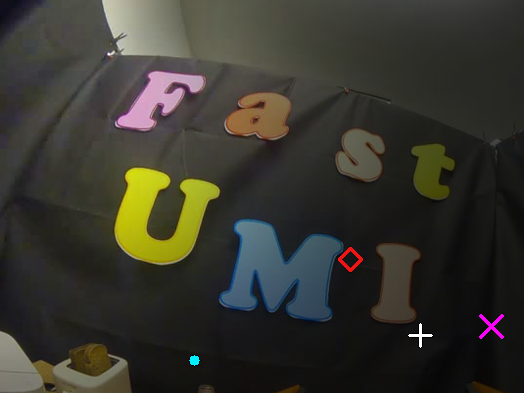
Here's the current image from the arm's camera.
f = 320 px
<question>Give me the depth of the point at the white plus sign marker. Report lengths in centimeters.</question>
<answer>I'd say 82.8 centimetres.</answer>
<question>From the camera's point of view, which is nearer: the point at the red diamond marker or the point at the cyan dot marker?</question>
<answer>I'd say the point at the cyan dot marker.</answer>
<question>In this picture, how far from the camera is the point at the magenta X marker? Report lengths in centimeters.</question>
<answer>It's roughly 75.5 centimetres from the lens.</answer>
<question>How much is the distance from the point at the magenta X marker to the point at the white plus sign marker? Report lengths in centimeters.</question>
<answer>It comes to 26.3 centimetres.</answer>
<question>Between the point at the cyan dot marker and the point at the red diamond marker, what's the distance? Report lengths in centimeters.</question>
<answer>My estimate is 61.9 centimetres.</answer>
